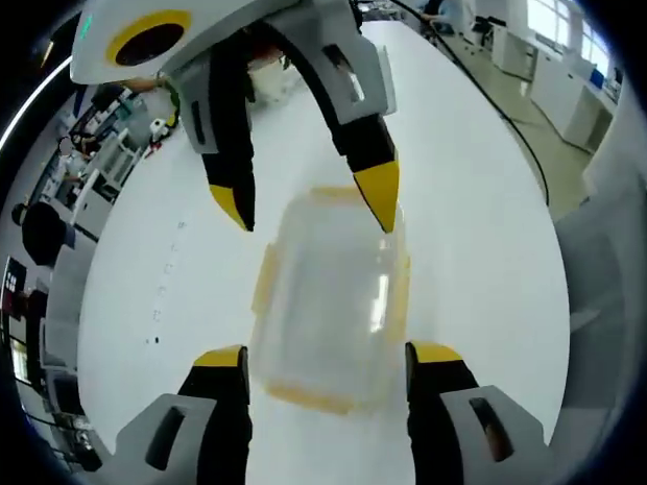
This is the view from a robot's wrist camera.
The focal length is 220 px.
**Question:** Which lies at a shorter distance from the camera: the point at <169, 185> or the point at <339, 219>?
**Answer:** The point at <339, 219>, by the look of it.

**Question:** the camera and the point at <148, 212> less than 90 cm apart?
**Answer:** Yes.

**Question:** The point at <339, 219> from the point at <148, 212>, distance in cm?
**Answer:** Straight line: 47.1 cm.

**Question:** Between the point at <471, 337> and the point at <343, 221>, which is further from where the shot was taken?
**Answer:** That's the point at <343, 221>.

